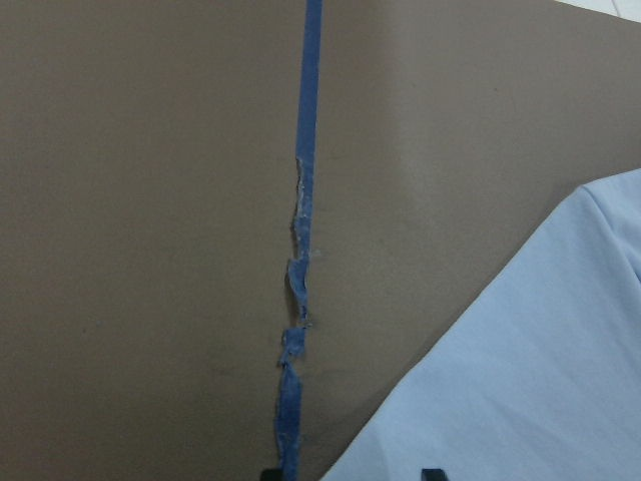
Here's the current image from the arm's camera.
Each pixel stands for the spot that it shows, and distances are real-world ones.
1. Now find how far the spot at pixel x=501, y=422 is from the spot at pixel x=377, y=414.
5.5cm
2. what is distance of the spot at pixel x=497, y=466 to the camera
18.7cm
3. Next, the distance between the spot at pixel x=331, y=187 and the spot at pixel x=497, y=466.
14.3cm
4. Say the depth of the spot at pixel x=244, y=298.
19.9cm
